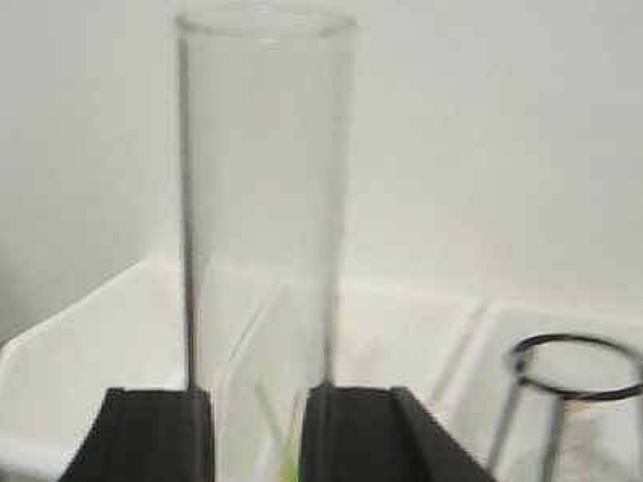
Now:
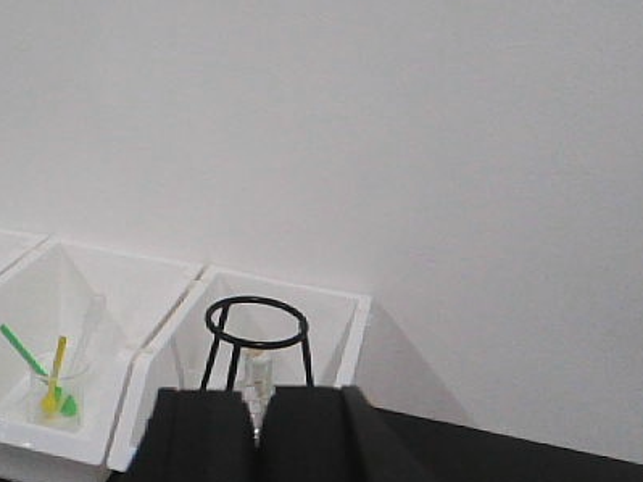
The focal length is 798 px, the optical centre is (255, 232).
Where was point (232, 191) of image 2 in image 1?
[515, 206]
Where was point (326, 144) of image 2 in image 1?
[642, 134]
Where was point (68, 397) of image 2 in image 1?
hidden
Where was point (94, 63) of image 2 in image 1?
[336, 75]
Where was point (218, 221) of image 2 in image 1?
[498, 245]
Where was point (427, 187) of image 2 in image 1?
out of view
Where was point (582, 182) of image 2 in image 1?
out of view
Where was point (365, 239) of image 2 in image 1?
out of view
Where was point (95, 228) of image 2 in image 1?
[347, 265]
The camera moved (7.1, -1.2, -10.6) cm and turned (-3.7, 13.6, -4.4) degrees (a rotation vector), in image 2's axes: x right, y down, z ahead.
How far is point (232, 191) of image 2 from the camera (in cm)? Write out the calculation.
In image 1: (515, 206)
Lens distortion: small
Corrected for the turn = (515, 206) rotated by (3.7, -13.6, 4.4) degrees = (321, 169)
Disparity in x = 321 - 232 = 89 px
Pixels from centre = 321 - 255 = 66 px
Depth = (focal length × move right - pixels from centre × move ahead) / disparity = (798 × 7.1 - 66 × (-10.6)) / 89 = (5665.8 - (-699.6)) / 89 = 6365.4 / 89 = 71.5 cm
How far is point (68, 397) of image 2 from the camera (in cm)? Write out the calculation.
In image 1: hidden, so can't triangulate
Estimated depth ≈ 68.4 cm
